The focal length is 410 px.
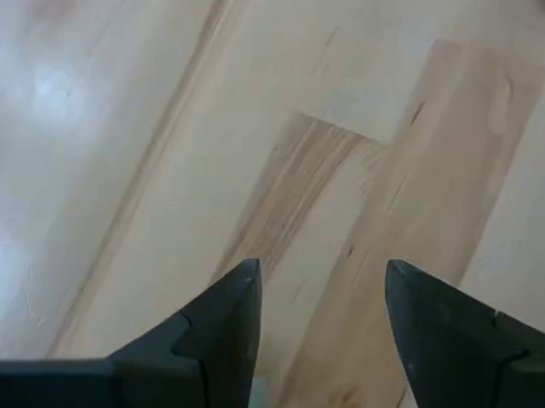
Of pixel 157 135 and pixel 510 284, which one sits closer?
pixel 510 284

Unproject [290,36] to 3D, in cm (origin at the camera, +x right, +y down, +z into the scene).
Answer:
(0.8, -7.4, 17.8)

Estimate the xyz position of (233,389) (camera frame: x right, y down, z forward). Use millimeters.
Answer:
(-7, 35, 76)

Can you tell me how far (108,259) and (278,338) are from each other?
0.277ft

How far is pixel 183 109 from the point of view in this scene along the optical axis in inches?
7.34

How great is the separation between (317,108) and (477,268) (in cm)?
8.7

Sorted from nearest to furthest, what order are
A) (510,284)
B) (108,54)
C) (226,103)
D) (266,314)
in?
(510,284) → (266,314) → (226,103) → (108,54)

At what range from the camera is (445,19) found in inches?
6.31

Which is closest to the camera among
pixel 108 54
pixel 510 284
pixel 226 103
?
pixel 510 284

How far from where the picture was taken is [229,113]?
17.9cm

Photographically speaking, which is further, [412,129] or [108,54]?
[108,54]

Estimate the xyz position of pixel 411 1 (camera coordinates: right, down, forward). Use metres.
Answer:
(0.058, -0.084, 0.166)

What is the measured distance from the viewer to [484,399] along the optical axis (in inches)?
2.41

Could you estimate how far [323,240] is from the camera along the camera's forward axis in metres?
0.157

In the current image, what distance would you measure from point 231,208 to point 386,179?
6.4 centimetres

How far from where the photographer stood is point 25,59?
0.220 m

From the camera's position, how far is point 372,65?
165 mm

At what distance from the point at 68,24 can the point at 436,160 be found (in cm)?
19.8

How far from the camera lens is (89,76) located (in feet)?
0.675

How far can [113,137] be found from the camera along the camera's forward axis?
19.5 cm

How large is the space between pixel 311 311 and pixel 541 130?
0.352 feet

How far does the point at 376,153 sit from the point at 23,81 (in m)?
0.188

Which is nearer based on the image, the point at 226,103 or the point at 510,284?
the point at 510,284
